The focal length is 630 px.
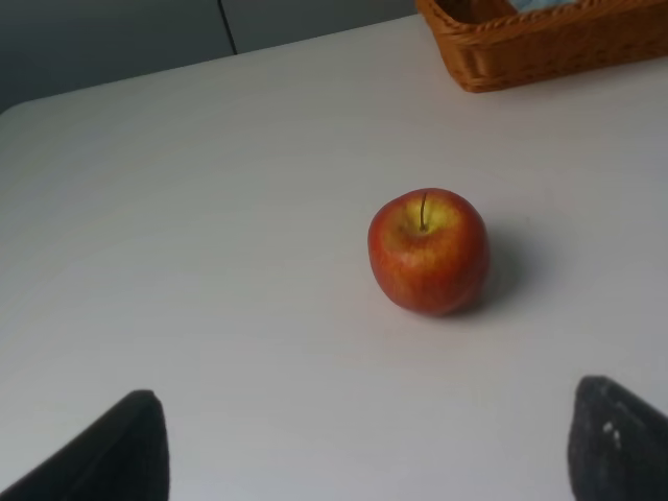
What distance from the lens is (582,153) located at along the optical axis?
19.37 inches

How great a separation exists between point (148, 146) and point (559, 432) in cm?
43.3

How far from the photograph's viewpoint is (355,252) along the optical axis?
1.584 ft

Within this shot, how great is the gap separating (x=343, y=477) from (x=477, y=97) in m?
0.354

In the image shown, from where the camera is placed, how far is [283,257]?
19.29 inches

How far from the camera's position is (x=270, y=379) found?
0.425 m

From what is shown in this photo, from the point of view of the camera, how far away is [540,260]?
1.452 feet

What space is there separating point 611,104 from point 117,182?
0.426 meters

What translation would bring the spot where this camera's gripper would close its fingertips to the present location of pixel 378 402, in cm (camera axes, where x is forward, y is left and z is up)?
(27.8, -2.1, -6.4)

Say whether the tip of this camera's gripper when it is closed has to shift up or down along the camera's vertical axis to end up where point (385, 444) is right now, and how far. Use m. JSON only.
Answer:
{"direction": "down", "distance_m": 0.085}

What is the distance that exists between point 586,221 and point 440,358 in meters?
0.145

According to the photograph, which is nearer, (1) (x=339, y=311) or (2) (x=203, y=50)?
(1) (x=339, y=311)

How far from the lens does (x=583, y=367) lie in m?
0.381

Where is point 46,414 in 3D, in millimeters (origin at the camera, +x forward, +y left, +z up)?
(433, 199, -109)

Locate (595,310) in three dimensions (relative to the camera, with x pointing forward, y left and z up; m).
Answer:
(0.403, -0.161, -0.035)

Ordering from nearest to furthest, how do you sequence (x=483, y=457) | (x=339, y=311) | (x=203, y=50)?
1. (x=483, y=457)
2. (x=339, y=311)
3. (x=203, y=50)

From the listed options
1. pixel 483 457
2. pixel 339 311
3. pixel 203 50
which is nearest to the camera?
pixel 483 457

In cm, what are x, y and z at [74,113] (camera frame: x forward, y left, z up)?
(64.5, 26.8, 14.3)

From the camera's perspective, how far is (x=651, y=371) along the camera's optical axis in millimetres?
368

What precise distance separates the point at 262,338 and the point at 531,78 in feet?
1.061

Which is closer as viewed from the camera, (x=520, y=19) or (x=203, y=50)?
(x=520, y=19)

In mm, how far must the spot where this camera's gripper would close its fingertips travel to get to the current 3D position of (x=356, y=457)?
275

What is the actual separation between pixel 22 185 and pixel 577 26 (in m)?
0.498

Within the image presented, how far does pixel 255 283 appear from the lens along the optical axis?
0.478m

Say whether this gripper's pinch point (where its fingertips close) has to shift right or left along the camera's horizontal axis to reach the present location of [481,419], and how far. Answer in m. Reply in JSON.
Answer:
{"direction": "right", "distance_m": 0.081}

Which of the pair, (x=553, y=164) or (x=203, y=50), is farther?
(x=203, y=50)

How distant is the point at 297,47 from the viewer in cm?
66.3
